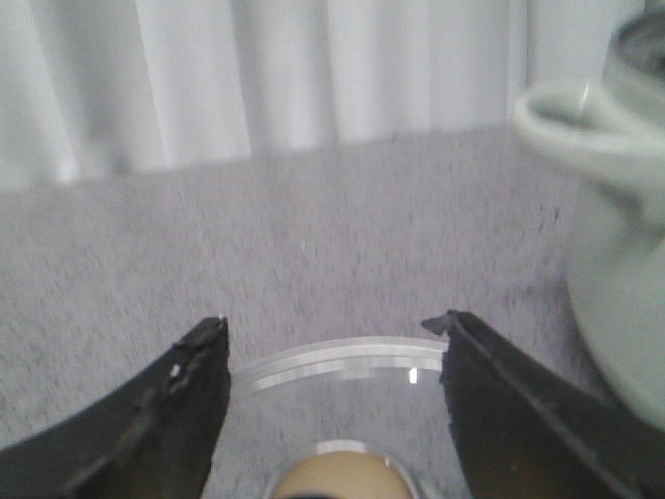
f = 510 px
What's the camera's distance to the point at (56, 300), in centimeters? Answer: 35.2 cm
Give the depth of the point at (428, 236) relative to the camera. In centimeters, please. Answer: 37.0 cm
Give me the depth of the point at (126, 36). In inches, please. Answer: 20.0 in
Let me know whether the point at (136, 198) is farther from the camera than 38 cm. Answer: yes
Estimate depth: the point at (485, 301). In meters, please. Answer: 0.296 m
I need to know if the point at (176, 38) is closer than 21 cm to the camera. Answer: no
